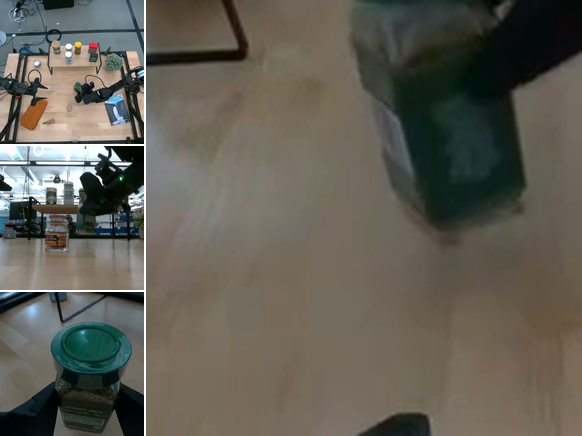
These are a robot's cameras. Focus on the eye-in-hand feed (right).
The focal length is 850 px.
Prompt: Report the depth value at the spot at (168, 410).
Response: about 325 millimetres

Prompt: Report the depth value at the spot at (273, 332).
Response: about 346 millimetres

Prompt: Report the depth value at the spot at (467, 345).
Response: about 317 millimetres

